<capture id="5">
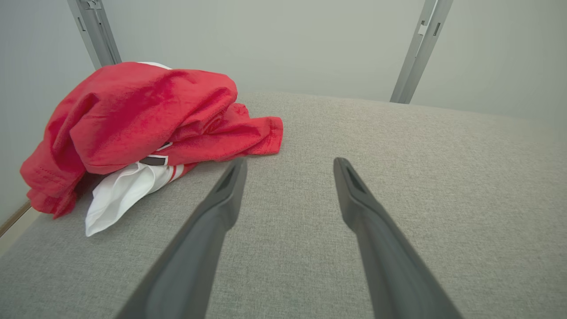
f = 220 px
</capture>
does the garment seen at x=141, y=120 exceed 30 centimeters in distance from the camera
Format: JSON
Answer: {"value": false}
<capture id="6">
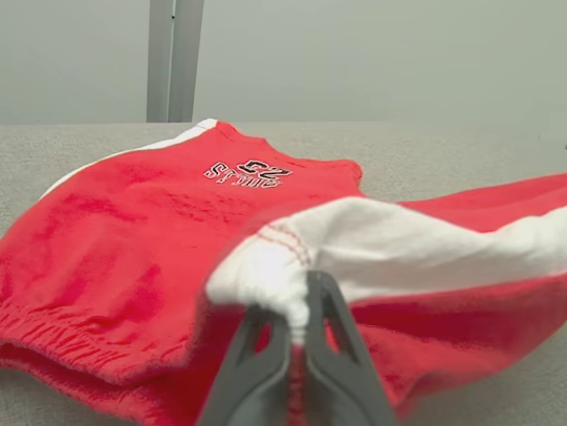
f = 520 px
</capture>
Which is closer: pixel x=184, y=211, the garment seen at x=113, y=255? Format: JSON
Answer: {"value": "garment seen at x=113, y=255"}
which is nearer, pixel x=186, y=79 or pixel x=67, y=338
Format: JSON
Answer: {"value": "pixel x=67, y=338"}
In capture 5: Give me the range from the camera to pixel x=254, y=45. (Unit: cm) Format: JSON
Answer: {"value_cm": 69.1}
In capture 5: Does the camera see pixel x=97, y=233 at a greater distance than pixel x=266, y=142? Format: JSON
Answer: {"value": false}
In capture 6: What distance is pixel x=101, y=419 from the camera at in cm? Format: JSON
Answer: {"value_cm": 19.9}
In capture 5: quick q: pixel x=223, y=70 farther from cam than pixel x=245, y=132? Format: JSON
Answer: {"value": true}
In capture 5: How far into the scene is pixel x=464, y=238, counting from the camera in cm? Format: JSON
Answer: {"value_cm": 21.0}
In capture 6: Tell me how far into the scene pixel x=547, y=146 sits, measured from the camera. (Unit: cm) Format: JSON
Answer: {"value_cm": 70.3}
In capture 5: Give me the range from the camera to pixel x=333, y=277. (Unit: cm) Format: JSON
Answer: {"value_cm": 18.3}
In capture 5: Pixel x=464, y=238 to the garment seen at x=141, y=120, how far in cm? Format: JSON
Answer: {"value_cm": 34.4}
